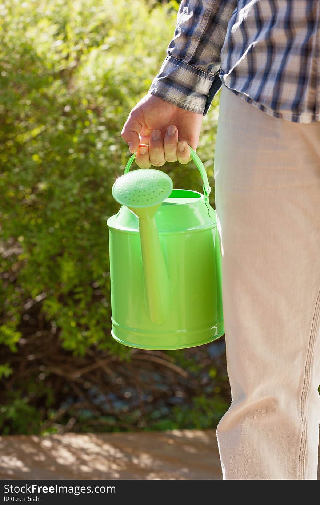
**Given 2 feet, is the green watering can near <164, 262> nearer the camera than that?
A: No B: Yes**
A: No

**Which lies at the greater depth: point <303, 127> or the watering can base near <164, 339>?
A: point <303, 127> B: the watering can base near <164, 339>**
B: the watering can base near <164, 339>

**Is the watering can handle near <198, 164> at less than 2.8 feet from the camera?
A: No B: Yes**
A: No

**Tell me by how much point <78, 220> is farther from the camera than point <307, 180>.
A: 2.8 feet B: 1.4 feet C: 0.4 feet D: 0.7 feet**
A: 2.8 feet

**How far is the green watering can near <164, 262> from the watering can handle near <198, 164>?
A: 0.2 feet B: 0.6 feet C: 0.4 feet**
B: 0.6 feet

**what depth is point <288, 245> at
A: 18.3 feet B: 8.5 feet C: 39.7 feet D: 3.9 feet**
D: 3.9 feet

**If I drew a straight line from point <288, 245> to the watering can base near <164, 339>, how long would it be?
A: 1.6 feet B: 0.9 feet**
B: 0.9 feet

